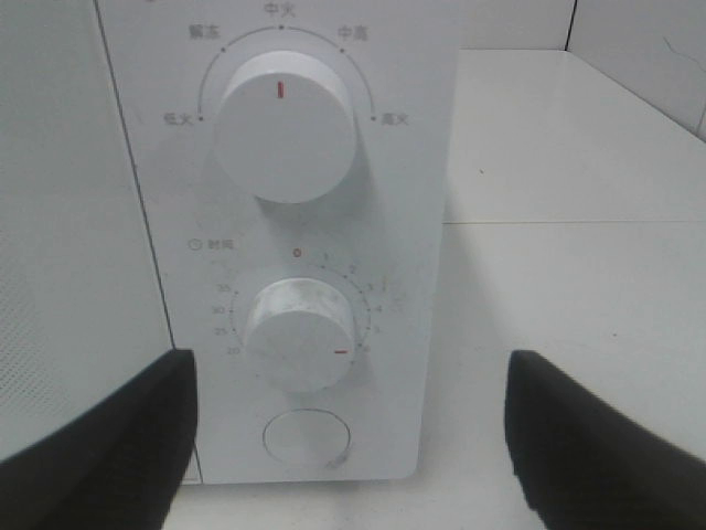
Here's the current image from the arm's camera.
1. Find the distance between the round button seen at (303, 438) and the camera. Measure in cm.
Roughly 22.8 cm from the viewpoint.
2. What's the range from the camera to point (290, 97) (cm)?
Estimated at 13.7 cm.
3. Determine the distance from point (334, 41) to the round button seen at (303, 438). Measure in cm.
Just about 15.7 cm.
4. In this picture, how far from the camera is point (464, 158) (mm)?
Close to 586 mm.
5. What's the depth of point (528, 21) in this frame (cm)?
Depth: 93.5 cm.
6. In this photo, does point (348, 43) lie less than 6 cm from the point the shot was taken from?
no
